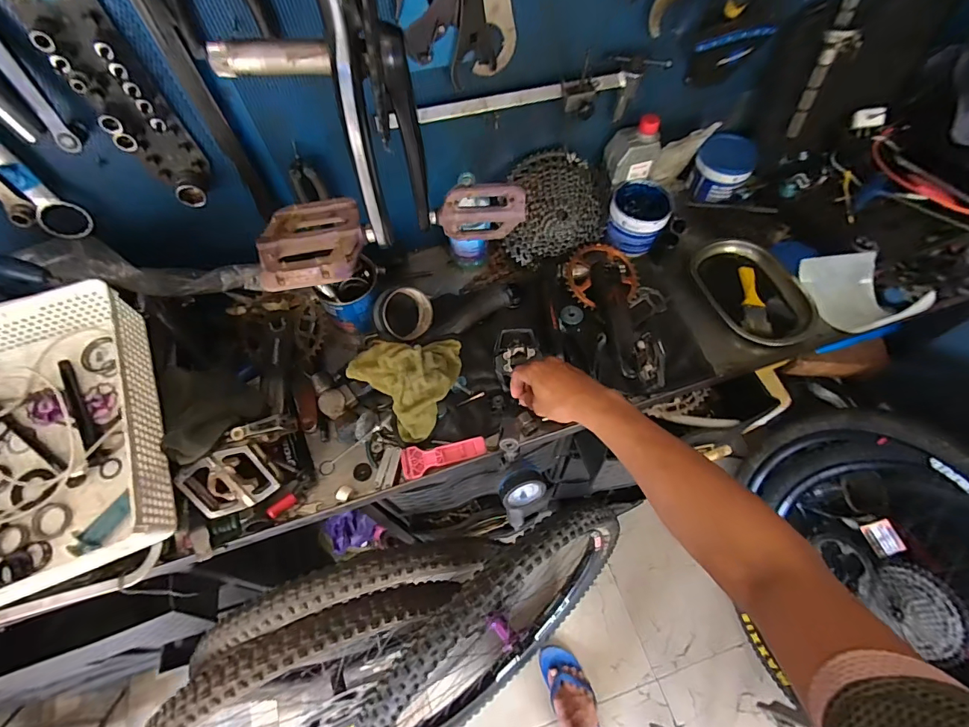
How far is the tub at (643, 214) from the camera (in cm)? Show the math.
Edges: (637, 180), (637, 257)
Physical size across the line of sight ≈ 13.6 cm
Size in pixels = 257 − 180 = 77 px
Focal length ≈ 440 px
Depth = focal length × physical size / size in pixels = 440 × 13.6 / 77 = 77.7 cm
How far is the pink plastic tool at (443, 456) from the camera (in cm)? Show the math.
Edges: (401, 467), (483, 437)
Physical size across the line of sight ≈ 12.2 cm
Size in pixels = √((483 − 401)² + (467 − 437)²) = 87 px
Depth = focal length × physical size / size in pixels = 440 × 12.2 / 87 = 61.7 cm
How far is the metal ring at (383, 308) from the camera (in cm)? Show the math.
Edges: (372, 314), (433, 314)
Physical size across the line of sight ≈ 9.6 cm
Size in pixels = 433 − 372 = 61 px
Depth = focal length × physical size / size in pixels = 440 × 9.6 / 61 = 69.2 cm
